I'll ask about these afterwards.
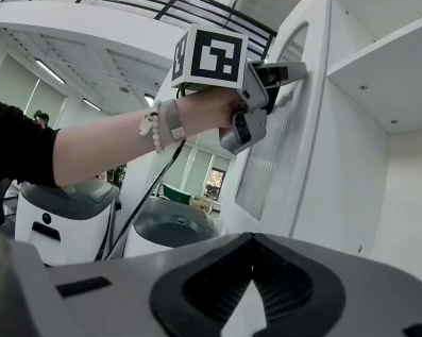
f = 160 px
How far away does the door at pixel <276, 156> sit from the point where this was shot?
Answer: 26 centimetres.
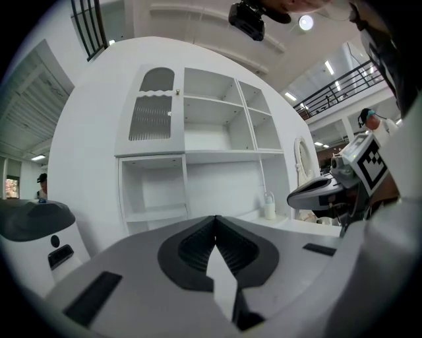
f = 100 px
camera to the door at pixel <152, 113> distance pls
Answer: 38 centimetres.
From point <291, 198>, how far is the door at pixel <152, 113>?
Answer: 57 centimetres.
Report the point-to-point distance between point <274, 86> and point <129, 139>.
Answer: 594 centimetres.
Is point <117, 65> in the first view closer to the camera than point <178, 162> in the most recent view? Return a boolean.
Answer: False
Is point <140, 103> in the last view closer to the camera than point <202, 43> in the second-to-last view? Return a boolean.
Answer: False
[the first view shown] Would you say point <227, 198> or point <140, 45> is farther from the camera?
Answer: Point <140, 45>.
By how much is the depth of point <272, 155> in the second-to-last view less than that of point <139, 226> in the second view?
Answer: 12 centimetres.
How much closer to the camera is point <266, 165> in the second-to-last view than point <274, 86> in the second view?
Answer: 322 centimetres.
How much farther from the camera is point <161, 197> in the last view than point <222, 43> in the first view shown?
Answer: 43 centimetres.
